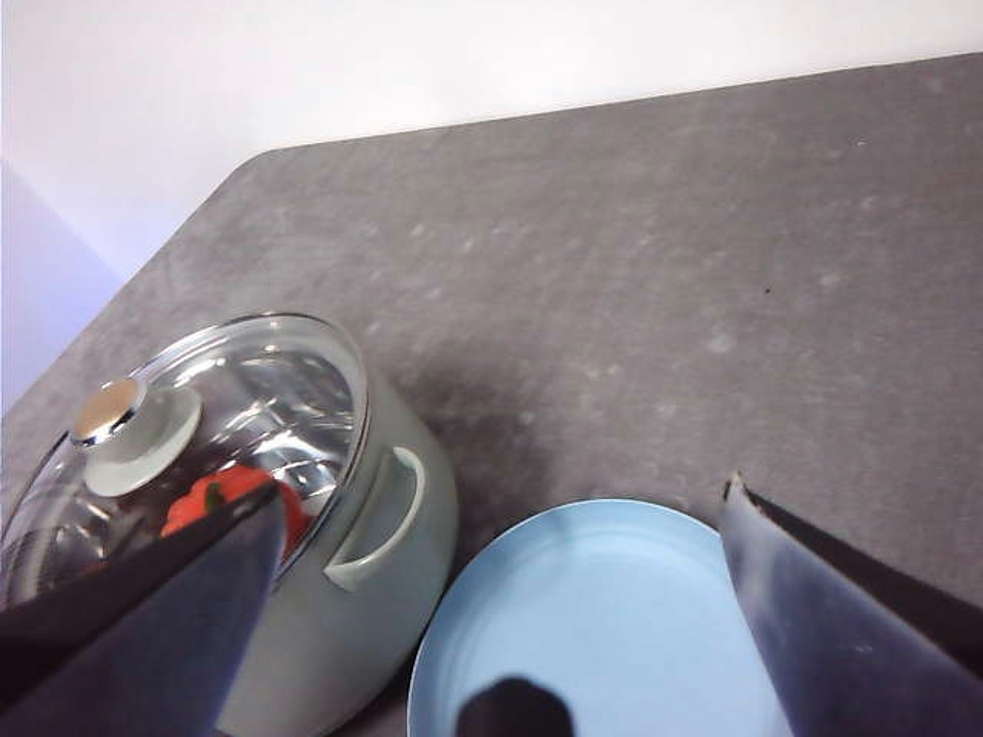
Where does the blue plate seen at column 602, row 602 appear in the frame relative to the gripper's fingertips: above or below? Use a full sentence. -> In the frame, the blue plate seen at column 602, row 602 is below the gripper's fingertips.
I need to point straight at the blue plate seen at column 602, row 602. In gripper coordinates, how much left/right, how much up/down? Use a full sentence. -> It's 2.2 inches right and 7.6 inches down in the gripper's frame.
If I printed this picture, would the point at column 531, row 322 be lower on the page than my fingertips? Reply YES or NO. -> NO.
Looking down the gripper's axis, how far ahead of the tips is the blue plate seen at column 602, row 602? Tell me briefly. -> Looks like 7.9 inches.
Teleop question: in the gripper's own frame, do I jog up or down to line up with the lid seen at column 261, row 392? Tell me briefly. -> It's down in the gripper's frame.
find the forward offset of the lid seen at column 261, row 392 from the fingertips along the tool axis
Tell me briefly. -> 12.7 inches forward.
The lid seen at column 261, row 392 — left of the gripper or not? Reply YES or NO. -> YES
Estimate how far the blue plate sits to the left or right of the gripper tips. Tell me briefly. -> 2.2 inches right to line up with the blue plate.
